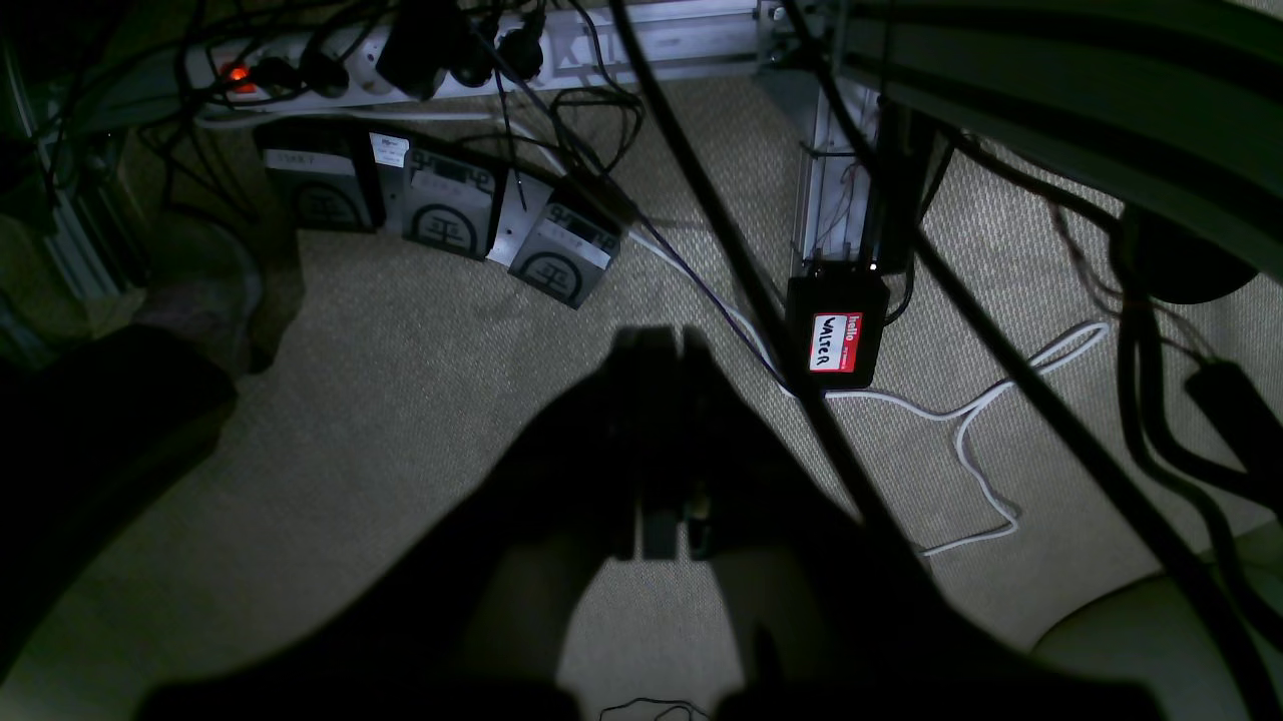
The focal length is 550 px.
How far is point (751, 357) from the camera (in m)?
0.669
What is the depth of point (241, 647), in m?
1.059
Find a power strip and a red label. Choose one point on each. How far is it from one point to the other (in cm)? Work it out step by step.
Power strip: pixel (301, 60), depth ≈ 42.4 cm
Red label: pixel (836, 335), depth ≈ 58.2 cm
Gap in the image plane ≈ 51.7 cm
Depth gap = 58.2 - 42.4 = 15.8 cm
Straight-line distance = sqrt(gap in the image plane^2 + depth gap^2) = sqrt(51.7^2 + 15.8^2) = 54.1 cm
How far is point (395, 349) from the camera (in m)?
0.667
